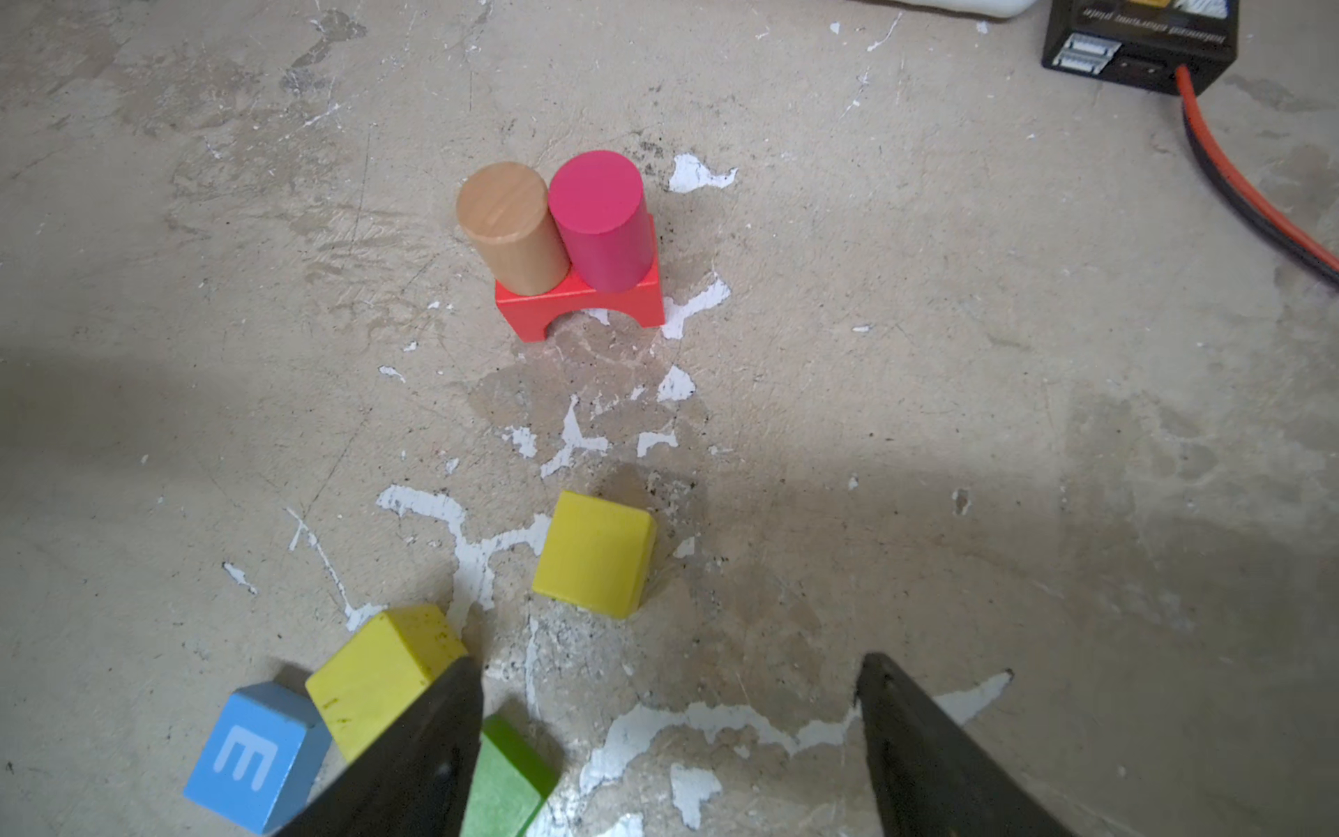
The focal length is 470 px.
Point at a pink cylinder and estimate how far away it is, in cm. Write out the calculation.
Pixel: (597, 196)
Opposite edges: (558, 231), (647, 213)
Size in the image = sqrt((647 - 558)^2 + (231 - 213)^2) = 91 px
Actual size ≈ 2.8 cm
Distance from the camera = focal length * actual size / size in the image = 470 * 2.8 / 91 = 14.5 cm
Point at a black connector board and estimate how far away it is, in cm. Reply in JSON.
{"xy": [1127, 42], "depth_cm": 20.5}
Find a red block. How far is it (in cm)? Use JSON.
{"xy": [527, 312], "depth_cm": 17.7}
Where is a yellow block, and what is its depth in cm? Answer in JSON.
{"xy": [379, 672], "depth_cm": 13.7}
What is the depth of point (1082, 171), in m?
0.206
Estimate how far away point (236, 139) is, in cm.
24.2
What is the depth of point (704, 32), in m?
0.244
